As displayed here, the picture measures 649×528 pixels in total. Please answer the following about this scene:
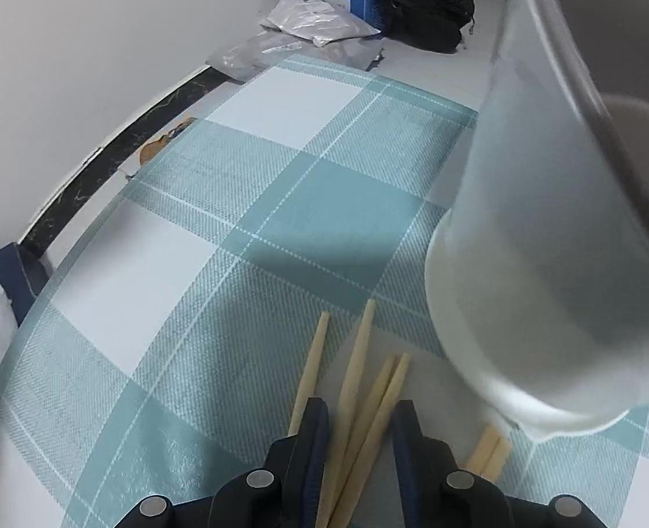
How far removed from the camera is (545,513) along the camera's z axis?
56 millimetres

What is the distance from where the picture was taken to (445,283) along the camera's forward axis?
0.12 meters

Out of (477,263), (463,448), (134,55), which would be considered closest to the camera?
(477,263)

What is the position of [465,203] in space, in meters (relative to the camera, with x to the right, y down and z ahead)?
(0.038, -0.018, 0.093)

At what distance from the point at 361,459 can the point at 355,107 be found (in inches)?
7.68

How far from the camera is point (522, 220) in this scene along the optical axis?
0.06 meters

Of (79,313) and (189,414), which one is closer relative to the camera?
(189,414)

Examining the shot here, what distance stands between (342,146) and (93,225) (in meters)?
0.15

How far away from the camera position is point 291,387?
0.13 metres

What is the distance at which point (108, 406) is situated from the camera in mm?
125

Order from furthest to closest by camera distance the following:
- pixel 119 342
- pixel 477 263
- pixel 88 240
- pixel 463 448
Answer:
pixel 88 240
pixel 119 342
pixel 463 448
pixel 477 263

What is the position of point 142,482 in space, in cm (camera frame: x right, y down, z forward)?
(-7.6, 8.2, 10.9)

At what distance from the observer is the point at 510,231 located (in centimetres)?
6.8

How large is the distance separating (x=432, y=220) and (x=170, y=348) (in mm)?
131

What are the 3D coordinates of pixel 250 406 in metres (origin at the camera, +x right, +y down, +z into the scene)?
(-0.029, 0.052, 0.124)

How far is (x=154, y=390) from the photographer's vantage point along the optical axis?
12.9 cm

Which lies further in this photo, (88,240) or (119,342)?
(88,240)

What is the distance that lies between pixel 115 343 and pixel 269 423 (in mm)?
81

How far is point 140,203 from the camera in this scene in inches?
7.05

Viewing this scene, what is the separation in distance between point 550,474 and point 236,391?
5.07 inches

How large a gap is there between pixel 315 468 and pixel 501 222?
0.08 m

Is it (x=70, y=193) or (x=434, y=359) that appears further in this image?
(x=70, y=193)

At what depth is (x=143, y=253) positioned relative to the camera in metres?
0.16
